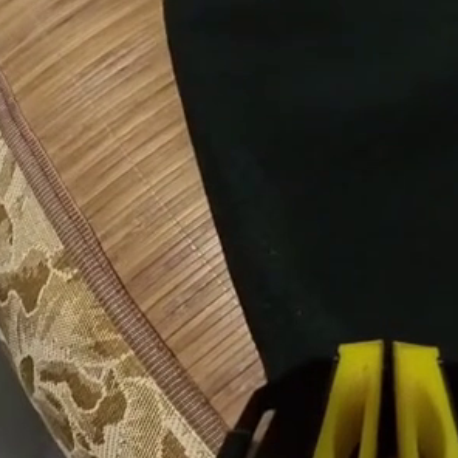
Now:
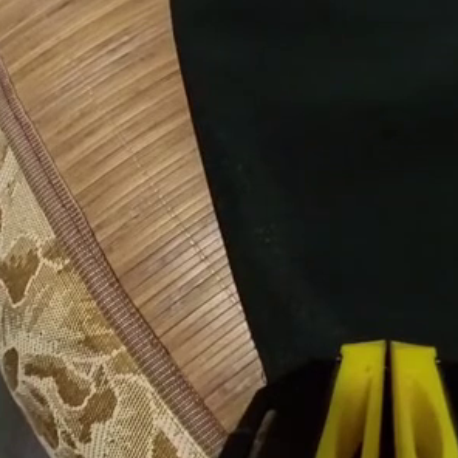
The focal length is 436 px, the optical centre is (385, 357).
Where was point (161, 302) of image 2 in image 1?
[166, 306]
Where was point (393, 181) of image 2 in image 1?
[390, 179]
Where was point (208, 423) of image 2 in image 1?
[214, 422]
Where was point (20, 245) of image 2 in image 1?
[31, 256]
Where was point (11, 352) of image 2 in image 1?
[27, 359]
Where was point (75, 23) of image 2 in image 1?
[74, 40]
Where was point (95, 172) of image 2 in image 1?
[99, 183]
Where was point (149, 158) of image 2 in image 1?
[150, 167]
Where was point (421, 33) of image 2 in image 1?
[414, 29]
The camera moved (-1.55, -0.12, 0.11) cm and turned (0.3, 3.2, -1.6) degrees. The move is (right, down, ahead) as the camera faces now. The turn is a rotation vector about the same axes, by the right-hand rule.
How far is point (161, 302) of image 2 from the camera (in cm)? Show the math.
Match in image 1: (166, 306)
Lens distortion: too large to triangulate
Estimated depth ≈ 26.3 cm
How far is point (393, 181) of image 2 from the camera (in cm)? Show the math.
Match in image 1: (390, 179)
Lens distortion: too large to triangulate
Estimated depth ≈ 30.1 cm
